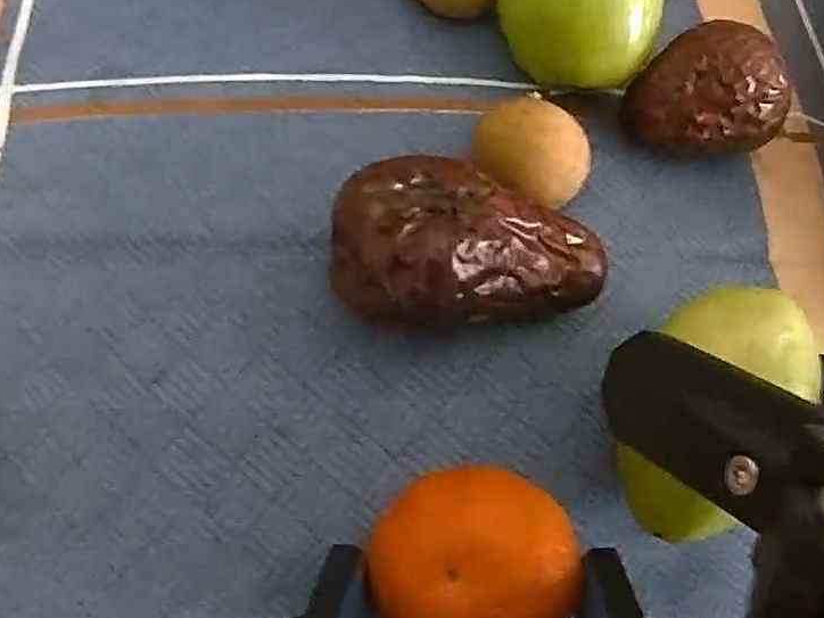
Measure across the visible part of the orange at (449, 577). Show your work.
True size ~ 3.5 cm
Opposite edges: (372, 595), (579, 547)
Size in pixels = sqrt((579 - 372)**2 + (595 - 547)**2) = 212 px
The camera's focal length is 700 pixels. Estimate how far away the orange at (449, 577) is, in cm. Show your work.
Distance from the camera = focal length * true size / size in pixels = 700 * 3.5 / 212 = 11.6 cm
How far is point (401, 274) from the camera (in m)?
0.115
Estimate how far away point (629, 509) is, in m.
0.140
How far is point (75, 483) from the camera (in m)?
0.119
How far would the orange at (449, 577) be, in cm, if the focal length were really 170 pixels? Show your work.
Distance from the camera = focal length * true size / size in pixels = 170 * 3.5 / 212 = 2.8 cm
